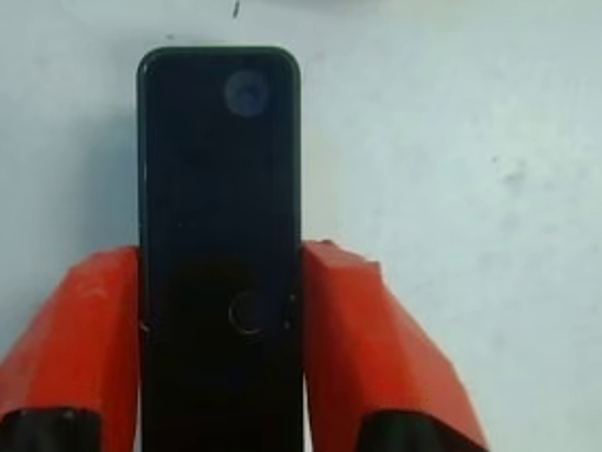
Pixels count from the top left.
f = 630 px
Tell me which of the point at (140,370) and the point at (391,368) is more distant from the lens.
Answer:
point at (140,370)
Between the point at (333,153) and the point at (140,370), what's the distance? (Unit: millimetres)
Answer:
60
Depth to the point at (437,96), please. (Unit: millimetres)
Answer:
143
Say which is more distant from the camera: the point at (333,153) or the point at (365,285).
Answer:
point at (333,153)
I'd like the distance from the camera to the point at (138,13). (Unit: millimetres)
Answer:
131
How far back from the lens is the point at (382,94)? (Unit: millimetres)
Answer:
141
